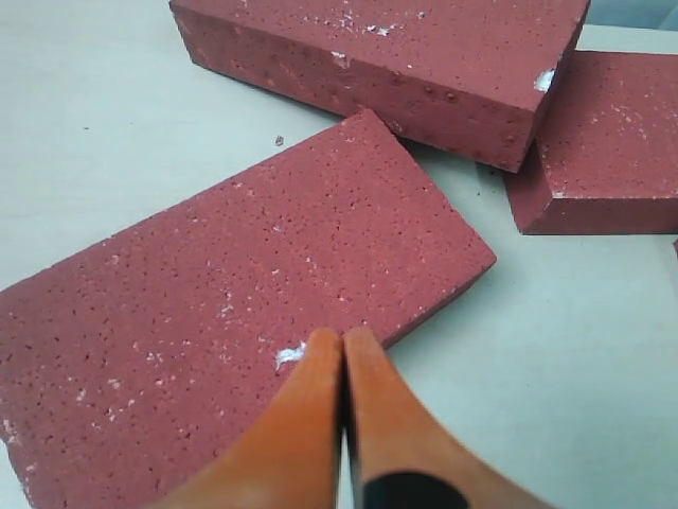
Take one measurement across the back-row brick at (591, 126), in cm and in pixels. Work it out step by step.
Real size ≈ 13.0 cm
Edge pixels: (591, 52), (591, 234)
Size in pixels = 234 - 52 = 182 px
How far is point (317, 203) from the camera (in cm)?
28.1
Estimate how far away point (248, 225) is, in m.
0.269
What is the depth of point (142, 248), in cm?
25.6
